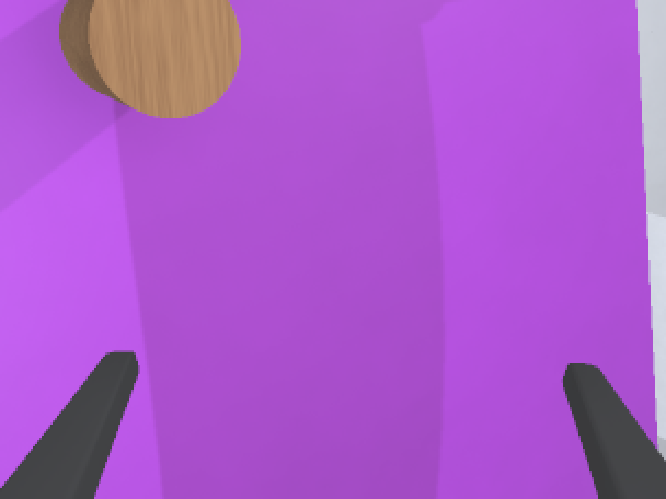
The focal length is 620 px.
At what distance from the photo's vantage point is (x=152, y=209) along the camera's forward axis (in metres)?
0.278

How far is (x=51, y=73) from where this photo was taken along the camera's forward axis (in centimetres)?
24.3

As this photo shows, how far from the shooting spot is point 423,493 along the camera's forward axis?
16.78 inches

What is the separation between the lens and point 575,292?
44.2cm

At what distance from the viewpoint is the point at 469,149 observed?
14.05 inches

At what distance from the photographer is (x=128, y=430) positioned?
304mm

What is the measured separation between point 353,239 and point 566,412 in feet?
0.848

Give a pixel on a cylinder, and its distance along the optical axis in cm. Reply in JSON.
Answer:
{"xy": [152, 38], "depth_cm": 18.9}

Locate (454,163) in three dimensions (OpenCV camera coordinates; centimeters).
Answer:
(6.9, -4.9, 35.4)

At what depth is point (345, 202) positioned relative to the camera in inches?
12.85

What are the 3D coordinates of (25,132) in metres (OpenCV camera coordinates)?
(-0.121, -0.046, 0.245)

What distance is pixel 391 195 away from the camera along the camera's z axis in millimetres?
339
